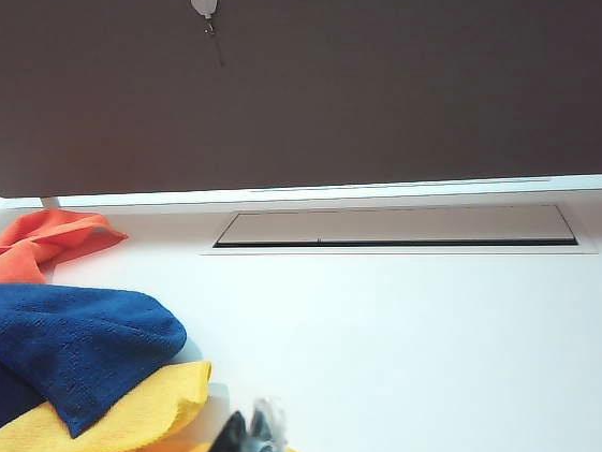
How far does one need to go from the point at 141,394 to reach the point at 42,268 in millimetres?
329

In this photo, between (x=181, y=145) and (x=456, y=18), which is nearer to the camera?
(x=456, y=18)

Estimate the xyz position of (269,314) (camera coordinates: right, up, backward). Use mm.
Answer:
(-27, -77, -423)

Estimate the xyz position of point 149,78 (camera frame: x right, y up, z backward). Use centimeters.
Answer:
(-18.9, 18.4, -61.2)

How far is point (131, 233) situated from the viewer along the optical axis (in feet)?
2.042

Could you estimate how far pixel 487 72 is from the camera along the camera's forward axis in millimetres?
532

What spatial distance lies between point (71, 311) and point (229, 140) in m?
0.319

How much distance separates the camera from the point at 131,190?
0.696m

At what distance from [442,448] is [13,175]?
27.72 inches

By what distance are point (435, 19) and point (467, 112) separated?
0.349 feet

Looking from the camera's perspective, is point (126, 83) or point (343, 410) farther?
point (126, 83)

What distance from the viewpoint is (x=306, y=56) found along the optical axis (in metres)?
0.562

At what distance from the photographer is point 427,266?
0.463m

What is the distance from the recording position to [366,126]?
1.922 ft

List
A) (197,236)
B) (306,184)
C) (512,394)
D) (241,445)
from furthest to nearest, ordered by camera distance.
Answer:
(306,184) > (197,236) > (512,394) > (241,445)

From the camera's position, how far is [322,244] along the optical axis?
530 millimetres

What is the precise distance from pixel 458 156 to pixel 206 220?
12.65 inches

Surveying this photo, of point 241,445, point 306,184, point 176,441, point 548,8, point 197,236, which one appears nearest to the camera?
point 241,445

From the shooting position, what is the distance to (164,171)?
0.669 meters

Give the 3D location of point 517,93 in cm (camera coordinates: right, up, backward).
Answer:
(23.5, 14.3, -53.6)

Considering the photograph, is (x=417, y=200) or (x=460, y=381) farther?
(x=417, y=200)

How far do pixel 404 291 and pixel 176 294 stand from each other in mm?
216

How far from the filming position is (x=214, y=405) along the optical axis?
1.090ft
